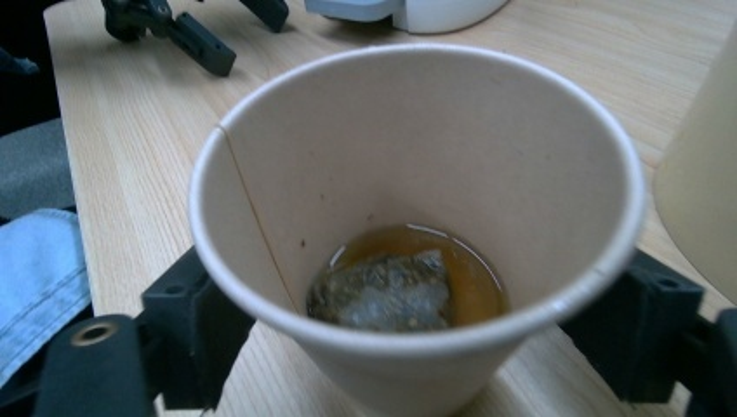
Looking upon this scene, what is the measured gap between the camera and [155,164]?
203 millimetres

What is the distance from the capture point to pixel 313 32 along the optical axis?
0.302 metres

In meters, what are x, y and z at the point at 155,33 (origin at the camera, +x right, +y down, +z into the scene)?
(-0.138, -0.113, 0.243)

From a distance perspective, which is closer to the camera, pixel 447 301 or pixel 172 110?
pixel 447 301

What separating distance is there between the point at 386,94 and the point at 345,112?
0.012 metres

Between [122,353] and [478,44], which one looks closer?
[122,353]

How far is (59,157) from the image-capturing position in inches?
52.15

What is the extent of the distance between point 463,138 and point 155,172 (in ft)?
0.553

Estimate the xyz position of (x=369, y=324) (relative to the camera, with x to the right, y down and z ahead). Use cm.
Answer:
(0.0, 2.8, 9.1)

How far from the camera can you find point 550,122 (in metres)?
0.079

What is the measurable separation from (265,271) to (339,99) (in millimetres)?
46

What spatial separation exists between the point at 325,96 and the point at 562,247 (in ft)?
0.204

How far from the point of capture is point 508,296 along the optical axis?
9.6 centimetres

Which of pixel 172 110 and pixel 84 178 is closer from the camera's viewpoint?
pixel 84 178

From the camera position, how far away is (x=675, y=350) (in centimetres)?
6.3

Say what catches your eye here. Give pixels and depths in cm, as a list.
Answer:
- soaked tea bag (383, 291): 9.7 cm

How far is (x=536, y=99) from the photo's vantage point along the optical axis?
0.080 meters

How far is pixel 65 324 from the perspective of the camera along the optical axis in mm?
214
